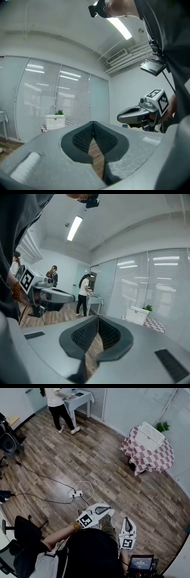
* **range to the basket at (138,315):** 0.74 meters
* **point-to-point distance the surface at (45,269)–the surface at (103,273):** 2.89 meters
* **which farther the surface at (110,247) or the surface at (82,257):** the surface at (82,257)
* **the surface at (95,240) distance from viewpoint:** 2.58 meters
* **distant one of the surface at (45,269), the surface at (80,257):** the surface at (80,257)
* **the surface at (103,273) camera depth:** 2.59 meters
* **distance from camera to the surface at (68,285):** 3.17 meters
